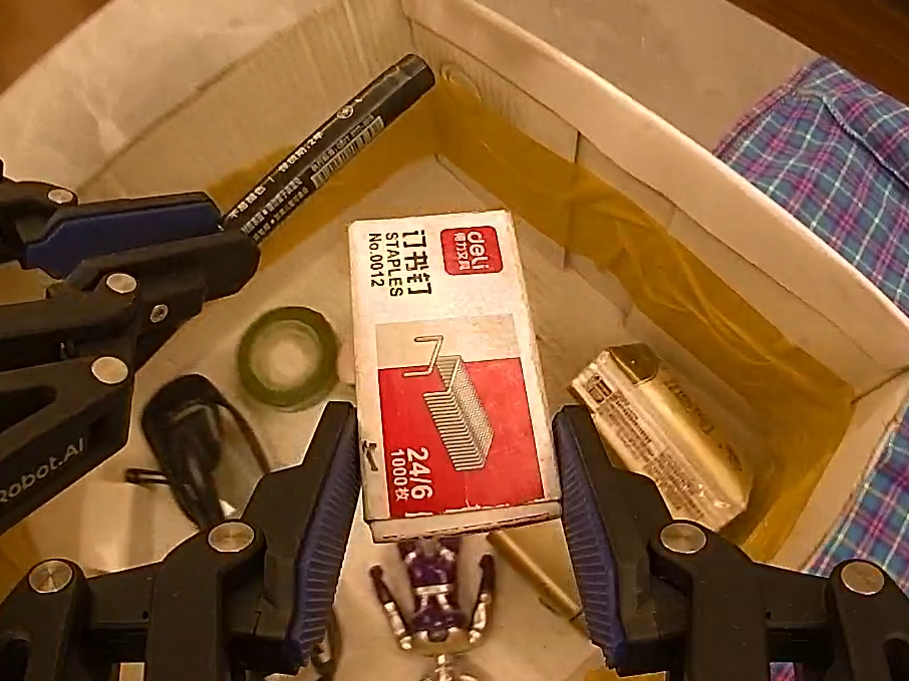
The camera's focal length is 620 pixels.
Width across the glossy staple box, please. Report lengths in inches. Leave out the unit. 1.5
Report the depth value at the tape roll. Report lengths in inches. Leave out the unit. 10.7
If I'm looking through this camera, how far away is the glossy staple box? Report lengths in inches. Leave out the unit. 4.9
